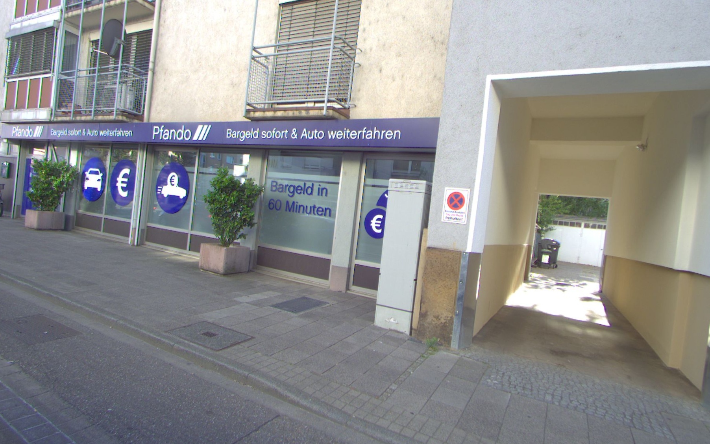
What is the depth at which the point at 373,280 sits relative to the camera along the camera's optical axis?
669 centimetres

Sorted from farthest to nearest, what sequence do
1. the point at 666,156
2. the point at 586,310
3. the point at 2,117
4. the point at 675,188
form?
the point at 2,117, the point at 586,310, the point at 666,156, the point at 675,188

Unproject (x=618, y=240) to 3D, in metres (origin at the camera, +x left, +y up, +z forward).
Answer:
(-6.86, -0.47, 10.12)

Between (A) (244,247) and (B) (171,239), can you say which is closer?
(A) (244,247)

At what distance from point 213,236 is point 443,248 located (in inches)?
224

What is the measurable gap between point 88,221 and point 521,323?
11.3 m

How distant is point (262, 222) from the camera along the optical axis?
7993 millimetres

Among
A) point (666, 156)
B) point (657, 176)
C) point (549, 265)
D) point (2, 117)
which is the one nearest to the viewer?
point (666, 156)

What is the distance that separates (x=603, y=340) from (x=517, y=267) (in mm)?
3952

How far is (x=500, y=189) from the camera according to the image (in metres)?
5.94

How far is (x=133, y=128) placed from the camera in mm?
9172

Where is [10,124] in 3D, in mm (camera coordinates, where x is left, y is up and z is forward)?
(10722, 2917, 12105)

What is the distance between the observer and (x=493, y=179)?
488cm

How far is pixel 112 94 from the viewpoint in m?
9.69

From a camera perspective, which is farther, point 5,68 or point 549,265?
point 549,265

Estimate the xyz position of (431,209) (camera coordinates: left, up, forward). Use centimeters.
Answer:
(-100, 15, 505)

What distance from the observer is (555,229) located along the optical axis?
26.9 metres

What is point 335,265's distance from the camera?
6.98 m

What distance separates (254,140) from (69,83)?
683 cm

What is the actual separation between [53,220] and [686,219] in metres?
13.8

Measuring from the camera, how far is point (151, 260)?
799 centimetres

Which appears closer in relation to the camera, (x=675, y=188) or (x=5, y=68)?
(x=675, y=188)

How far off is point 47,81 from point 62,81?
2.45ft
